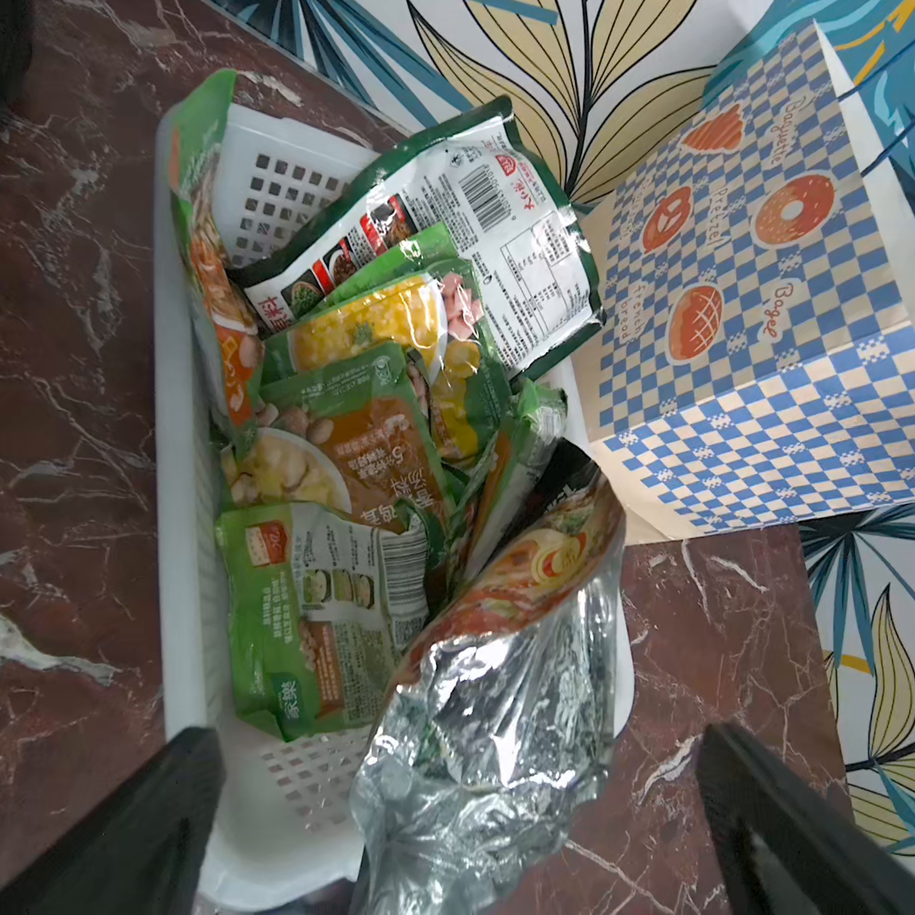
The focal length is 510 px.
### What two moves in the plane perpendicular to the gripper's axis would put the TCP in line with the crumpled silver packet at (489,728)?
right by 0.9 cm, then down by 5.2 cm

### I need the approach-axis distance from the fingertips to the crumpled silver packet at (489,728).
around 4.2 cm

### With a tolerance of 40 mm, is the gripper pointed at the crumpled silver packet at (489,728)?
no

